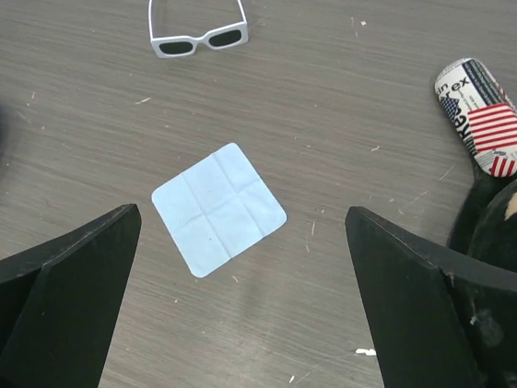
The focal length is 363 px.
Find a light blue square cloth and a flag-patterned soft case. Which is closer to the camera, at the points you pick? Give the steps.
Light blue square cloth: pixel (218, 209), depth ≈ 47.3 cm
Flag-patterned soft case: pixel (486, 116), depth ≈ 42.5 cm
Compare the depths: 42.5 < 47.3
Closer: flag-patterned soft case
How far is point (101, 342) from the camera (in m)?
0.11
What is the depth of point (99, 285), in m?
0.11
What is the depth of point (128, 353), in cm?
42.3
